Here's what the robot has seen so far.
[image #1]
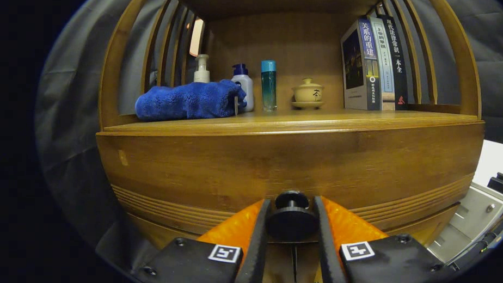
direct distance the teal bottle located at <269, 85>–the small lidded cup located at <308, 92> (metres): 0.101
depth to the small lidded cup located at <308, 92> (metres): 0.398
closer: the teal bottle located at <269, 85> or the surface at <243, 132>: surface at <243, 132>
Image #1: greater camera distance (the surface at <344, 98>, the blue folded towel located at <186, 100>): surface at <344, 98>
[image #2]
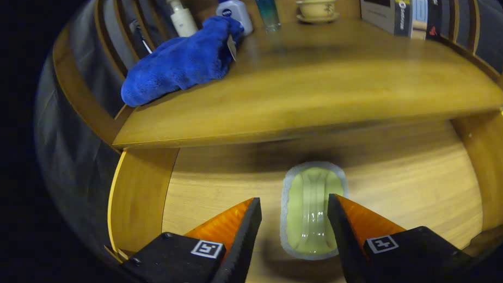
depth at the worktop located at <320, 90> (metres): 0.132
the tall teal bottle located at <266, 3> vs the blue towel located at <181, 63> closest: blue towel
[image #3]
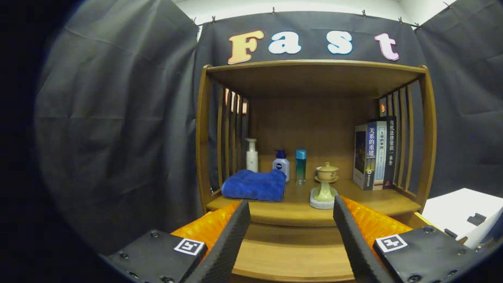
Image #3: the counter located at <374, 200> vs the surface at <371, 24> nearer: counter located at <374, 200>
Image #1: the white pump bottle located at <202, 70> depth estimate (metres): 0.448
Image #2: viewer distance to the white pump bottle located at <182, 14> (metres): 0.265
